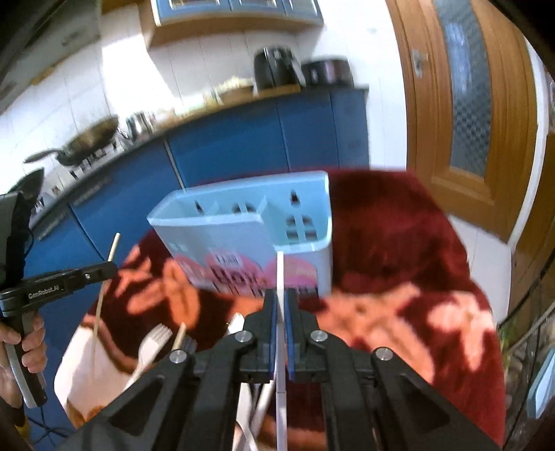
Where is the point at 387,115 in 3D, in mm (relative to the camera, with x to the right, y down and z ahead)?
(703, -804, 1063)

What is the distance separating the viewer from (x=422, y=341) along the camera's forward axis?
14.1 cm

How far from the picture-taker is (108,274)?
0.541 feet

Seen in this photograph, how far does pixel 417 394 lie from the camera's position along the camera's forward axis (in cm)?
4.2

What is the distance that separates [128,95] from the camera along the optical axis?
2.243 feet

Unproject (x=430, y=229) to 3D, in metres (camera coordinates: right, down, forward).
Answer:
(0.205, -0.015, 0.232)

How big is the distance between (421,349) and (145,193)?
750 millimetres

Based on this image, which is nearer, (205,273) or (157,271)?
(205,273)

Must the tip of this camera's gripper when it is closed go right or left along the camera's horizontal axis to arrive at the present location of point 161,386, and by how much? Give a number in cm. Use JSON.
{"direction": "left", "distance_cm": 3.9}

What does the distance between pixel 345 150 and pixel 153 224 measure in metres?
1.211

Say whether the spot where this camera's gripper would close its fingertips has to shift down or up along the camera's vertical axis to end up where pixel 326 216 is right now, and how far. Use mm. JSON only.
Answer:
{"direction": "up", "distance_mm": 59}

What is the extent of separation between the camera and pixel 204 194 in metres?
0.234

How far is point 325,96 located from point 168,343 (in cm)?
115.6

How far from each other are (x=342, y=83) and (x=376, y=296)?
51.29 inches

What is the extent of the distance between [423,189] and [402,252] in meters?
0.182

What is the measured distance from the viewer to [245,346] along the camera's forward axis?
6.9cm

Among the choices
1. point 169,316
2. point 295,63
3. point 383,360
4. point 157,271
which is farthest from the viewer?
point 295,63

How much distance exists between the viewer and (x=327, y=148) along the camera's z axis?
1047 mm

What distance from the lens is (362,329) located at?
6.71 inches

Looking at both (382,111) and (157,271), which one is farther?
(382,111)

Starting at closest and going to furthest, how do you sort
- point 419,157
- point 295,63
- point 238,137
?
point 238,137 < point 295,63 < point 419,157

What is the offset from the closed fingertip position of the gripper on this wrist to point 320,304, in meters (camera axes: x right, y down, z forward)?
(0.041, 0.028, 0.075)

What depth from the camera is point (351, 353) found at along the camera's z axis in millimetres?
65

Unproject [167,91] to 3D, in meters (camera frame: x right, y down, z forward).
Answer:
(-0.593, -0.799, 0.813)

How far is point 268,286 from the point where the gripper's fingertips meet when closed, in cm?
8.9

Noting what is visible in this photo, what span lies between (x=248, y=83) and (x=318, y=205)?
3.070ft

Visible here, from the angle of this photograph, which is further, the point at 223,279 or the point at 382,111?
the point at 382,111
